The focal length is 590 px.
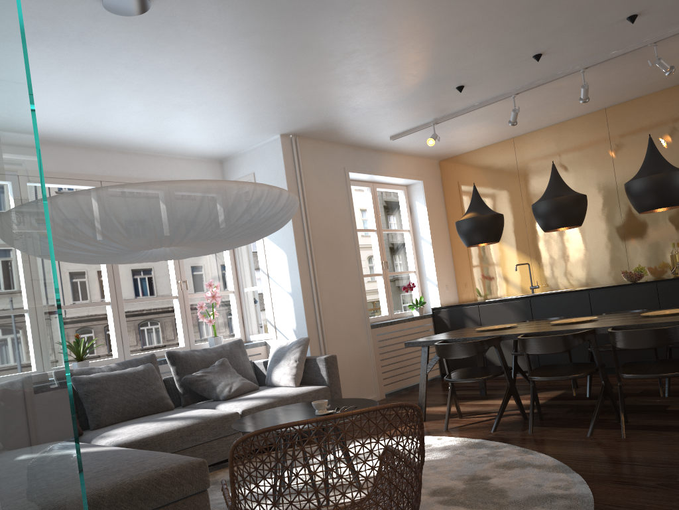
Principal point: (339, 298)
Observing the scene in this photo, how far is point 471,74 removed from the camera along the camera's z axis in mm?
4818

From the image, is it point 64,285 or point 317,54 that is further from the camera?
point 64,285

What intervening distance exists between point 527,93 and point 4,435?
17.4 ft

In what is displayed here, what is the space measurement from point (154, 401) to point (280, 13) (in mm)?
2857

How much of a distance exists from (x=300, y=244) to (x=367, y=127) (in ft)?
4.45

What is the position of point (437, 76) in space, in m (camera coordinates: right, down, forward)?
(0.79, -1.80, 4.75)

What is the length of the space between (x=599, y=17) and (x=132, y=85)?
10.8ft

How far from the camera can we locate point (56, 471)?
1.24m

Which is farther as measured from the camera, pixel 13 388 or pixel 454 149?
pixel 454 149

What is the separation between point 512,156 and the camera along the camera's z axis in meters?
7.11

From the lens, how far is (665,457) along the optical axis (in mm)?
3175

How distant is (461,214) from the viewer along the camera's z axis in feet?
25.0

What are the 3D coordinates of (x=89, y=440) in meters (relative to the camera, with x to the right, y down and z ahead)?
(-1.64, 0.93, 3.86)

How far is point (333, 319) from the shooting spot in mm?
5945

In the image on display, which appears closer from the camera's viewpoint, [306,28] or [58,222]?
[58,222]

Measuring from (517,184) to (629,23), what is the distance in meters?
2.91

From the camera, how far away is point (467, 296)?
7.67 metres

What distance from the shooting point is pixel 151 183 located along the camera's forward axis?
2.33 metres

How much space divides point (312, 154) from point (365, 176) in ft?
2.95

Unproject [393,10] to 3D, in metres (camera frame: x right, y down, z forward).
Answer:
(0.33, -1.75, 3.56)

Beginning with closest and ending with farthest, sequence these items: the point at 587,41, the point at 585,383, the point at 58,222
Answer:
the point at 58,222, the point at 587,41, the point at 585,383

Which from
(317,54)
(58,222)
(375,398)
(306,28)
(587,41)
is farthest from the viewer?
(375,398)

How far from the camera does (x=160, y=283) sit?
52.6m
